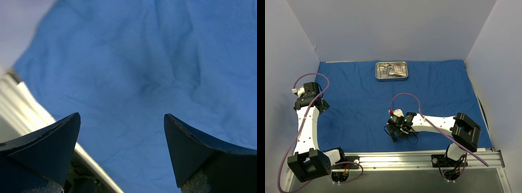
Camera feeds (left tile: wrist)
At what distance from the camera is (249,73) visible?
23.5 centimetres

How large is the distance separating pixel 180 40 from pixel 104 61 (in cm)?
12.4

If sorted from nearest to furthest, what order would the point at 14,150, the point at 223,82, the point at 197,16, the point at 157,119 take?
the point at 14,150 → the point at 197,16 → the point at 223,82 → the point at 157,119

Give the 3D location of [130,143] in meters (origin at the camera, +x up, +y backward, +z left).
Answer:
(-0.089, -0.311, -0.007)

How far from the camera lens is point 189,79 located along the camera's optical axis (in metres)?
0.253

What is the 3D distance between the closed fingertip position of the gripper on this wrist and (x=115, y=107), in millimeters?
141

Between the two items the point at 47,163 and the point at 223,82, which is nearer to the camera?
the point at 47,163

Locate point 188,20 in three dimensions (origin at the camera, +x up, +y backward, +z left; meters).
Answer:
(0.112, -0.227, -0.088)

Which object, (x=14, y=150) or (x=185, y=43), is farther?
(x=185, y=43)

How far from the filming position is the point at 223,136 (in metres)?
0.277

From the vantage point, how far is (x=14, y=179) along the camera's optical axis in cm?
6.5

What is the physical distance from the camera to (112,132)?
308 millimetres

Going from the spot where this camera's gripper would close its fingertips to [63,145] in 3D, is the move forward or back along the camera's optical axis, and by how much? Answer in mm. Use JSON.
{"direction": "back", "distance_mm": 38}

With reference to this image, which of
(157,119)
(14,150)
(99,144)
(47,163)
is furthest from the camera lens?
(99,144)

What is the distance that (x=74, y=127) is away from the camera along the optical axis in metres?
0.134

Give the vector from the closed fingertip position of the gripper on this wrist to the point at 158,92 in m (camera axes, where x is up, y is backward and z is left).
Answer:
(0.028, -0.118, -0.057)

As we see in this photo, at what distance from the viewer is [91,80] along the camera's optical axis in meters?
0.278

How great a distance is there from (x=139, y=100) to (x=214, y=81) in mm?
124

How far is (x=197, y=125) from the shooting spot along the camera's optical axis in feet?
0.910

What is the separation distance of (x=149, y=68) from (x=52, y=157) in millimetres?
199

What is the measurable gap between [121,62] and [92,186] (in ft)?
0.876

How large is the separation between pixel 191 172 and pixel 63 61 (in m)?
0.261

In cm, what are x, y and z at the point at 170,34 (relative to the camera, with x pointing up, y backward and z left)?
(9.6, -23.6, -6.4)

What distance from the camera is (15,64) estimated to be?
293mm

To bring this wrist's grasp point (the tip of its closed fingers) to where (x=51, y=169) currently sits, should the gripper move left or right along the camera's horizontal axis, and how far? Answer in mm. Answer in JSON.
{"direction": "left", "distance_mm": 41}

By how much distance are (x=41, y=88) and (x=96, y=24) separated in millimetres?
162

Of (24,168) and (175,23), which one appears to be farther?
(175,23)
